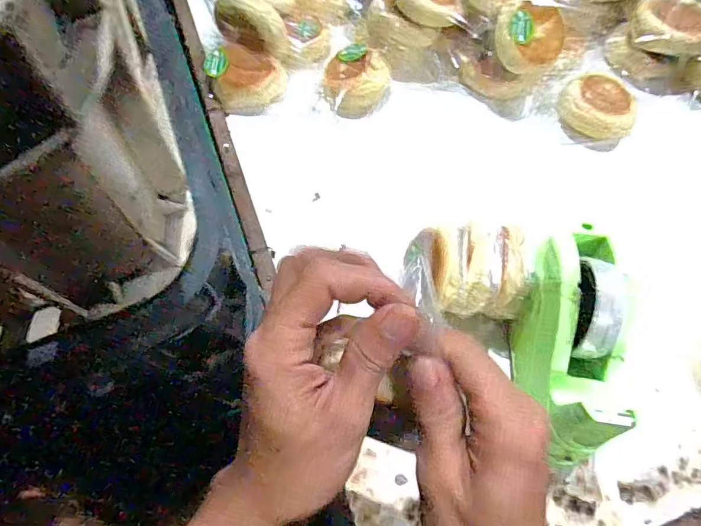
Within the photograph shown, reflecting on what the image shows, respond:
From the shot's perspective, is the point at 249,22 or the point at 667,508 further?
the point at 249,22

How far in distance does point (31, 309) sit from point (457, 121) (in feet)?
1.69

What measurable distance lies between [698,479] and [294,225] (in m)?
0.46

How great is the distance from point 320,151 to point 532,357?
13.31 inches

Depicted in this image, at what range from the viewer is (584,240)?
407 millimetres

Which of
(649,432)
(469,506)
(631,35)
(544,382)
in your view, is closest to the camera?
(469,506)

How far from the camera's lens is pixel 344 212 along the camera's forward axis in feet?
1.72

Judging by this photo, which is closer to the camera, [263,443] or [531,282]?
[263,443]

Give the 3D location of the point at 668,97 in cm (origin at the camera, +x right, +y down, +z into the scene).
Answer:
(42.5, -22.1, 60.4)

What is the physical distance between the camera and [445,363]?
0.20 metres

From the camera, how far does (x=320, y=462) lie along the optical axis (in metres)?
0.19

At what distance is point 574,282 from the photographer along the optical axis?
374 millimetres

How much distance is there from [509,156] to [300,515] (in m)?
0.49

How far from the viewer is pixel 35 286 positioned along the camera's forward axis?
0.16m

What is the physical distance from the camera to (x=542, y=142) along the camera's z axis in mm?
568

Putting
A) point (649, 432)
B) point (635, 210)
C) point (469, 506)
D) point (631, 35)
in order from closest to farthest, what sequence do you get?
point (469, 506), point (649, 432), point (635, 210), point (631, 35)

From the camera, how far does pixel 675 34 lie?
571mm

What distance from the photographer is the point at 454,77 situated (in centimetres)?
60.6

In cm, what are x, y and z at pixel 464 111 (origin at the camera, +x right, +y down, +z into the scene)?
(14.8, -19.7, 58.7)

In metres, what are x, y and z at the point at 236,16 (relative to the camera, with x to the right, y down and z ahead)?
(-0.133, -0.289, 0.530)

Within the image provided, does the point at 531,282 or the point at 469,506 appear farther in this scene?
the point at 531,282

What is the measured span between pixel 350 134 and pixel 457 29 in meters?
0.19

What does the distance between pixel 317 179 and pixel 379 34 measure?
0.691 feet
